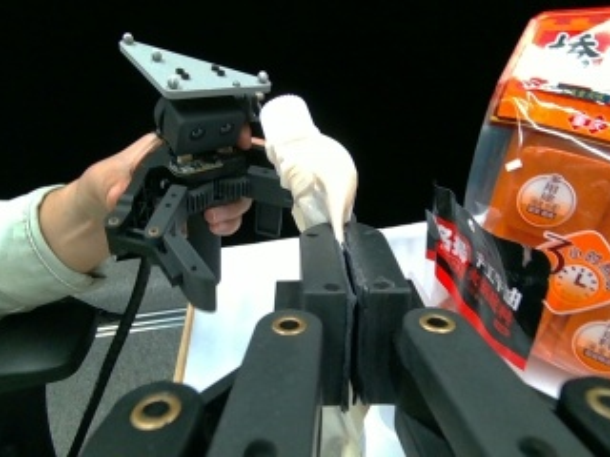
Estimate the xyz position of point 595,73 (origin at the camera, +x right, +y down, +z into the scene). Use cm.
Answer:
(18.5, -9.9, 26.2)

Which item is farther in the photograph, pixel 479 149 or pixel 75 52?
pixel 75 52

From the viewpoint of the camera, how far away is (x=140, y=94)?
102.7cm

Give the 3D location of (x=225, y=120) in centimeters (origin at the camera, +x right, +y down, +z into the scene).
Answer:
(-4.5, -6.2, 23.7)

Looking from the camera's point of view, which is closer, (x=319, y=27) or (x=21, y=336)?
(x=21, y=336)

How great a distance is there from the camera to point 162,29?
949mm

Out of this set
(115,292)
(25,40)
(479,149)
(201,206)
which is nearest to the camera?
(201,206)

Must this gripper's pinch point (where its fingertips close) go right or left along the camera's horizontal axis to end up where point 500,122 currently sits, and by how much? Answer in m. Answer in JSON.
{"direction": "right", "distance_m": 0.130}

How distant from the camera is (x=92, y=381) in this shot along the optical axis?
120.2 centimetres

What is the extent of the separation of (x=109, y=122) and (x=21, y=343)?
2.722ft

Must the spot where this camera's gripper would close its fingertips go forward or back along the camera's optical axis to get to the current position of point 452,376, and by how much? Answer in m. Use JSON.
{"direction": "back", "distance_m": 0.054}

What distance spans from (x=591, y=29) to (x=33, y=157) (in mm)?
1214

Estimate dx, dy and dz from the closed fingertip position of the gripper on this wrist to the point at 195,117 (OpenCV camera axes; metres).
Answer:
(-0.068, -0.067, 0.113)

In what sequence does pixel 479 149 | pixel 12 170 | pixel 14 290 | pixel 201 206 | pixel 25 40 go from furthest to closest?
pixel 12 170
pixel 25 40
pixel 14 290
pixel 479 149
pixel 201 206

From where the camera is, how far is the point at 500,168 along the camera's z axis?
0.295 m

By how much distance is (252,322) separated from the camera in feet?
1.268

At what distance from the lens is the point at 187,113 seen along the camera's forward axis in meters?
0.225

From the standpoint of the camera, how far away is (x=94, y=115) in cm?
104.0

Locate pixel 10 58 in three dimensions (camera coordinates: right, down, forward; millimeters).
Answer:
(-685, -397, 955)

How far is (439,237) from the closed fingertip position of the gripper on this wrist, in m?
0.194

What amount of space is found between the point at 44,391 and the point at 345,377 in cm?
49.0

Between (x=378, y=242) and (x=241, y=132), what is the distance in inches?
7.19

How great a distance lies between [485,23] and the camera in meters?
1.019

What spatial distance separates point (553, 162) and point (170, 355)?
4.071ft

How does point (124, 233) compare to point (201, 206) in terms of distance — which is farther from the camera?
point (201, 206)

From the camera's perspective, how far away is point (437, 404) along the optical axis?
0.058 m

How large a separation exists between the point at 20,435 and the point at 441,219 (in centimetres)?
45.2
